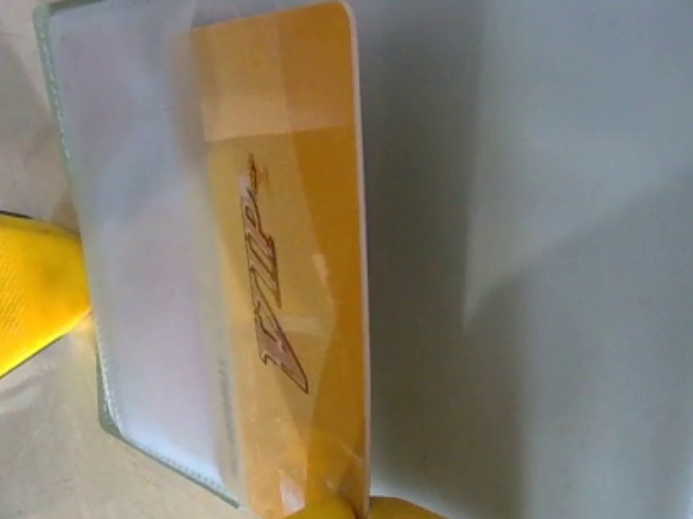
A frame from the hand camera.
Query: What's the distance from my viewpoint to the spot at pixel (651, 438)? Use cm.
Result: 6.9 centimetres.
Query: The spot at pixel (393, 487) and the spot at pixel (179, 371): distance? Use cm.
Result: 4.8 centimetres.
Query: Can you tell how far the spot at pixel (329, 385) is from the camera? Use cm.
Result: 8.6 centimetres.
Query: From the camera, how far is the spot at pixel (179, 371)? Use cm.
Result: 12.5 centimetres.
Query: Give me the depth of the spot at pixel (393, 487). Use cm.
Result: 10.1 centimetres.
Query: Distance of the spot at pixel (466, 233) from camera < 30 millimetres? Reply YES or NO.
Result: NO.
